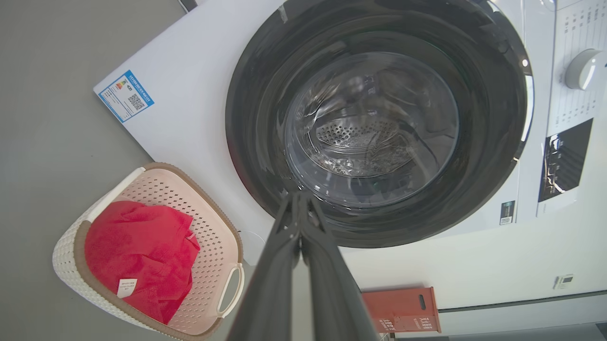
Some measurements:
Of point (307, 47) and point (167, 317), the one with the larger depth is point (167, 317).
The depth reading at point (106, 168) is 43 centimeters.
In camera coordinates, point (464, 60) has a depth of 28 centimeters.
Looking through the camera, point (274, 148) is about 42 centimeters away.
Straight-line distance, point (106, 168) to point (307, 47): 43 centimeters.
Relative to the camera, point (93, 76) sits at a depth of 45 centimeters.
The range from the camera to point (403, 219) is 45 centimeters.
